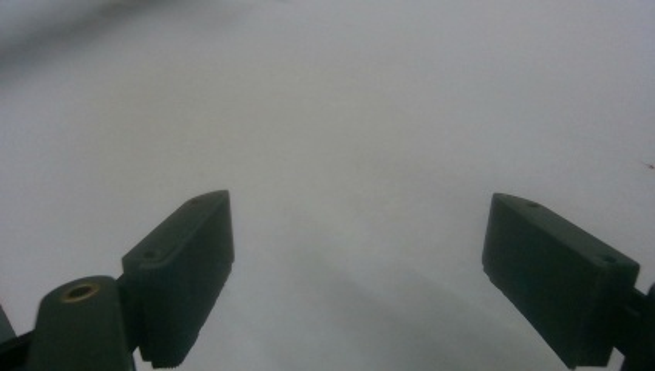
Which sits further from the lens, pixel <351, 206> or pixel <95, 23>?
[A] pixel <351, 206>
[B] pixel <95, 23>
B
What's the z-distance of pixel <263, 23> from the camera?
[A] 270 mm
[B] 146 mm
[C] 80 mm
A
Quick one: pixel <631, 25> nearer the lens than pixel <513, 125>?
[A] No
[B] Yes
A
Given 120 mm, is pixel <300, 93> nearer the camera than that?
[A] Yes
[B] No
B
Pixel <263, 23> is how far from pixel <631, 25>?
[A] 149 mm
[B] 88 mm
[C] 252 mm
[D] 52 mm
C
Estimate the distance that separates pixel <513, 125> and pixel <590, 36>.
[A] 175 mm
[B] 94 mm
B
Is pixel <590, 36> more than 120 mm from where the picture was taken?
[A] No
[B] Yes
B
